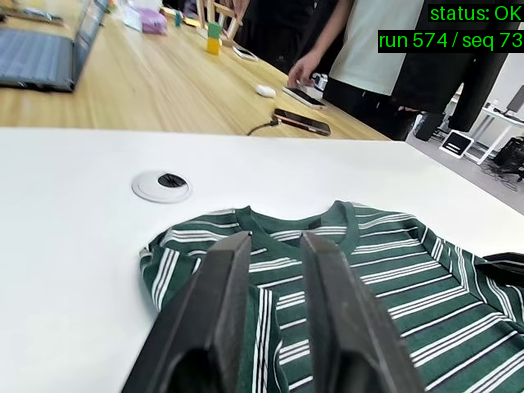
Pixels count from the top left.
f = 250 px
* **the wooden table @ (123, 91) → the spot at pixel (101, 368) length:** 44.9 centimetres
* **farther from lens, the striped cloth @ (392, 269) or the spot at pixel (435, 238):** The spot at pixel (435, 238)
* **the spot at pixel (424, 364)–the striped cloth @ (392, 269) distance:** 9.0 centimetres
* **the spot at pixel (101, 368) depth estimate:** 14.1 centimetres
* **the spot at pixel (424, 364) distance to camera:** 19.1 centimetres
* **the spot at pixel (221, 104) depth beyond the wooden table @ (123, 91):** 9.4 centimetres
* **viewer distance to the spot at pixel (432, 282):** 25.9 centimetres
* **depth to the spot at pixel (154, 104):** 43.3 centimetres
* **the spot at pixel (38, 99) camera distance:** 34.3 centimetres
